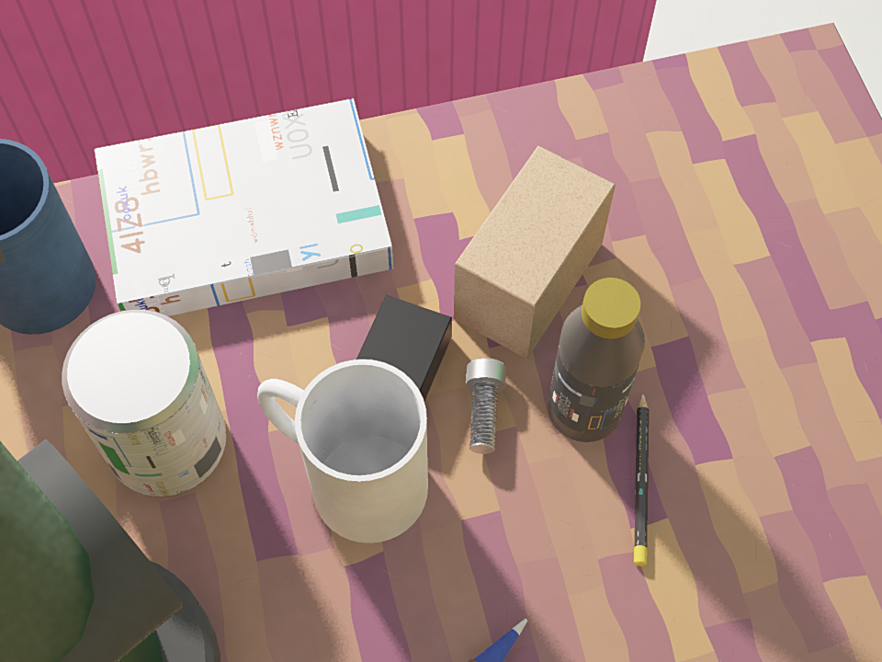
(1) Work out how far the bolt at (484, 401) is from the camera's viewpoint.
A. 43 centimeters
B. 77 centimeters
C. 24 centimeters
Solution: B
(2) Depth of the book at (242, 210) from the viewer?
A. 253 centimeters
B. 83 centimeters
C. 145 centimeters
D. 47 centimeters
Solution: B
(3) How far back from the lens is the can at (145, 402)?
A. 41 centimeters
B. 68 centimeters
Solution: B
